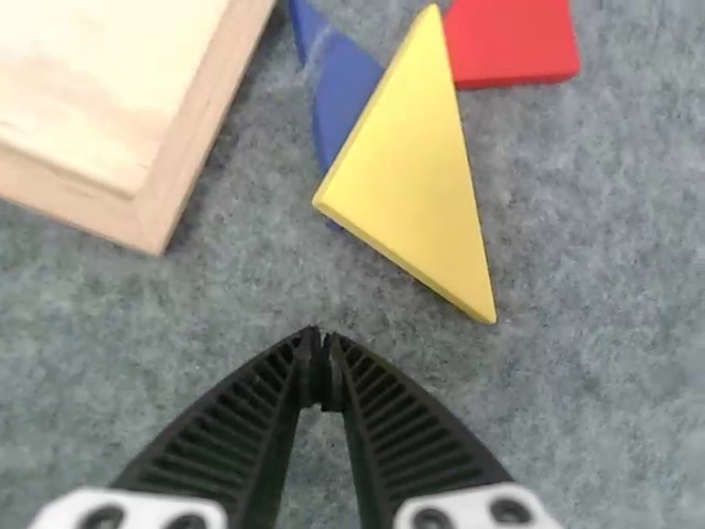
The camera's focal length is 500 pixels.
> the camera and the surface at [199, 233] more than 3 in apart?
yes
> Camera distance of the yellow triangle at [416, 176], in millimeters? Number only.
141
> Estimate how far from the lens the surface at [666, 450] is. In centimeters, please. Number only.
18.3
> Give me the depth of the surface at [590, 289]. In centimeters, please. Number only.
17.6
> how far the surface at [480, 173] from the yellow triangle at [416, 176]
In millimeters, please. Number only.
33
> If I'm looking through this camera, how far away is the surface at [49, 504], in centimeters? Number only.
11.7
